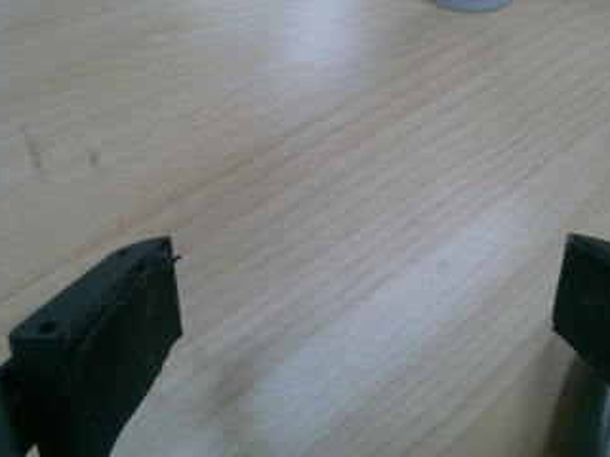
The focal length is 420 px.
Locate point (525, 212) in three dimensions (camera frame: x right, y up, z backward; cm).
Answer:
(8.3, 0.6, -15.3)

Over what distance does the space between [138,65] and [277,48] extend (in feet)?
0.229

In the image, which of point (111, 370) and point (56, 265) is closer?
point (111, 370)

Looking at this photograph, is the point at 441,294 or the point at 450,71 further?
the point at 450,71

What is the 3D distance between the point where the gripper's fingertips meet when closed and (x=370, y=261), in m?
0.034

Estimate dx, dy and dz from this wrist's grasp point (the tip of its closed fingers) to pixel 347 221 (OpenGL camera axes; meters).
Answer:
(0.002, 0.010, -0.042)

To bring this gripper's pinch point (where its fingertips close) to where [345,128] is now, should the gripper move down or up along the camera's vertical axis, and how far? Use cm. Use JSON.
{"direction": "up", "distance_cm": 5.1}

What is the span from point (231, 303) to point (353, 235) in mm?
50

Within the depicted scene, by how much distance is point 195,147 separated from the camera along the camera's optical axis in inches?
7.02

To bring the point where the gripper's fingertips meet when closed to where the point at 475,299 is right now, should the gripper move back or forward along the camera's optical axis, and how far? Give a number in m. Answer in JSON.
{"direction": "forward", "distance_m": 0.023}

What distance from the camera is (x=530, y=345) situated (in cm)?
12.7

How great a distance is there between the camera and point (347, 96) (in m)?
0.190

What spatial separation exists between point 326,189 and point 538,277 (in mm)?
82

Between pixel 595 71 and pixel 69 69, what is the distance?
257 mm

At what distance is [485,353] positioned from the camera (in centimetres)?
12.7

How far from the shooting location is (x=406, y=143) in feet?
0.569

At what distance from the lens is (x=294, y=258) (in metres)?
0.148

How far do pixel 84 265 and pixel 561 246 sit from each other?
172mm

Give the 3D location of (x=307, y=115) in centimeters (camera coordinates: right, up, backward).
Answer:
(0.1, 5.1, -18.5)

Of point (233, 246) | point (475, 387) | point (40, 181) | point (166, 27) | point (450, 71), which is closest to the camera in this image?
point (475, 387)

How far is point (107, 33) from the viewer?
22.4cm

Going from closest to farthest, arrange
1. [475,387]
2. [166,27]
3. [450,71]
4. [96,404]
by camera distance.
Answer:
[96,404], [475,387], [450,71], [166,27]

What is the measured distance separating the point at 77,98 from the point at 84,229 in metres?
0.077

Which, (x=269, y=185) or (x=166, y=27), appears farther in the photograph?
(x=166, y=27)

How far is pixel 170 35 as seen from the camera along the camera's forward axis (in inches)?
8.70

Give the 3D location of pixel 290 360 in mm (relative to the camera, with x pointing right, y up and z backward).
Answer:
(-4, -41, -129)

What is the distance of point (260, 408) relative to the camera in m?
0.123
